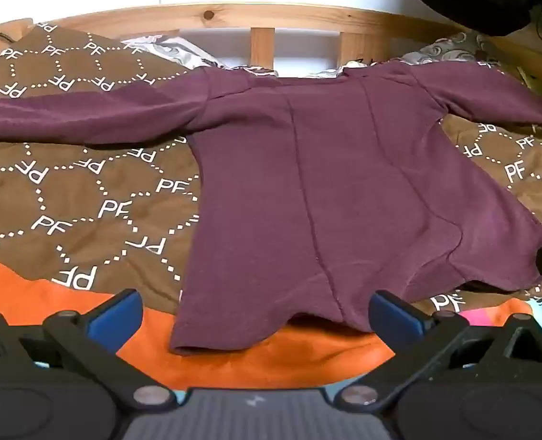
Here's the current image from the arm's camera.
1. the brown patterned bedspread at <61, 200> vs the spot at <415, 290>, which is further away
The brown patterned bedspread at <61, 200>.
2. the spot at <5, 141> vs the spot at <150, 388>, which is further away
The spot at <5, 141>.
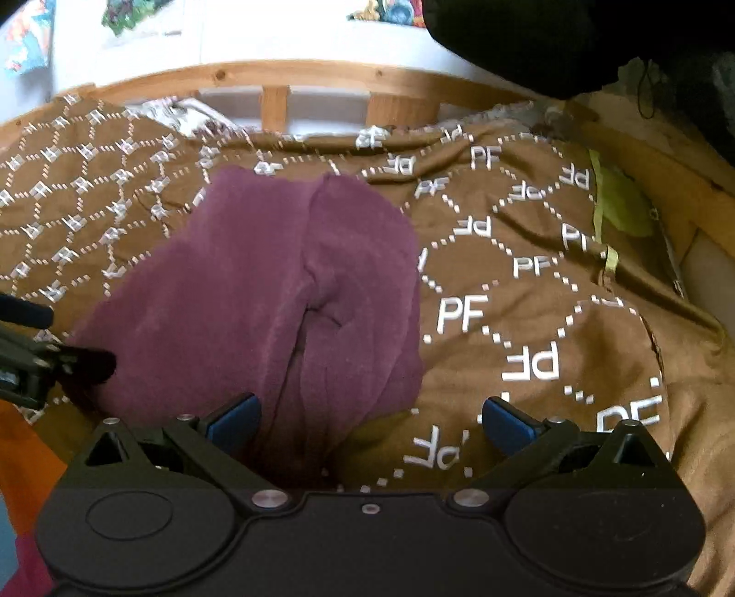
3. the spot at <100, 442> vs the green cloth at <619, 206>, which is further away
The green cloth at <619, 206>.
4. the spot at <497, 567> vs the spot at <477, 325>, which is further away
The spot at <477, 325>.
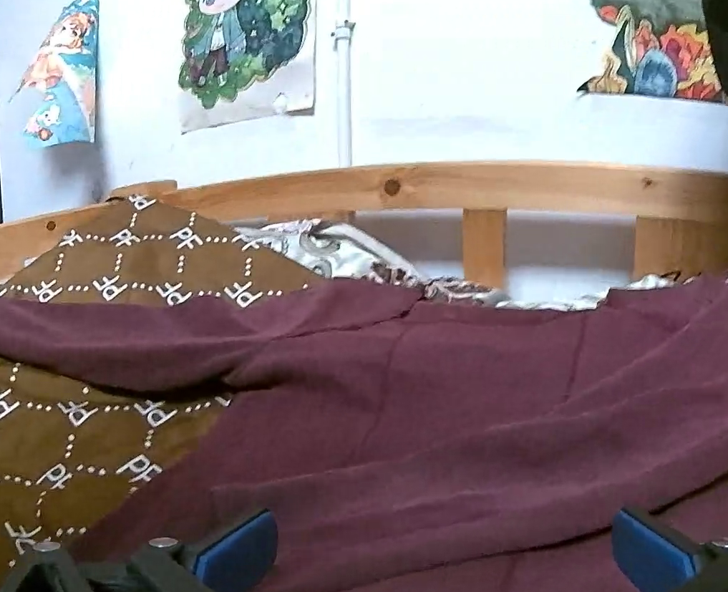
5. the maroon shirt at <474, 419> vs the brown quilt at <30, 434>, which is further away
The brown quilt.
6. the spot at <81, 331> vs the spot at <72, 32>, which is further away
The spot at <72, 32>.
